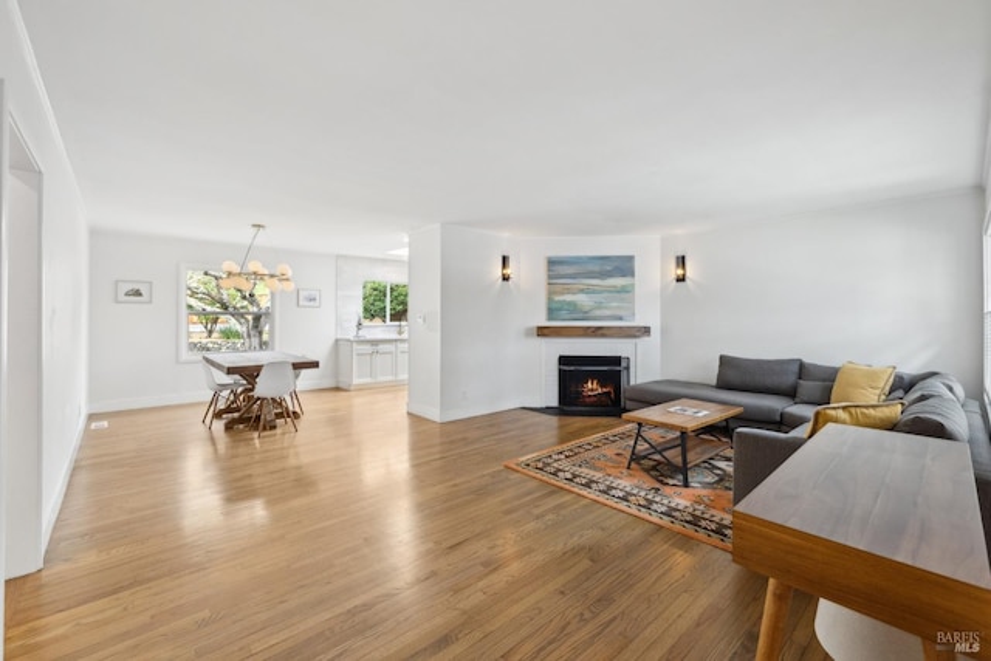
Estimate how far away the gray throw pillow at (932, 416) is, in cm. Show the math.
Opposite edges: (896, 426), (969, 437)
True size ~ 33.8 cm
Size in the image = sqrt((969 - 896)**2 + (437 - 426)**2) = 74 px
Focal length ~ 460 px
Depth = focal length * true size / size in the image = 460 * 33.8 / 74 = 210.1 cm
